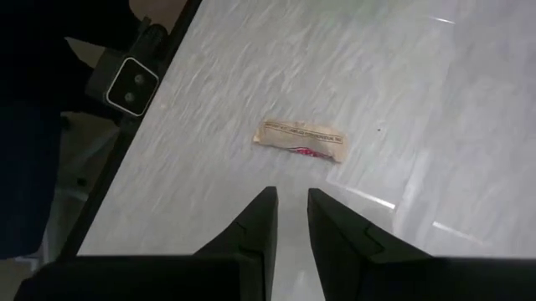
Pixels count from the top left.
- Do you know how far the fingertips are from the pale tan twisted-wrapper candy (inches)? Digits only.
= 4.3
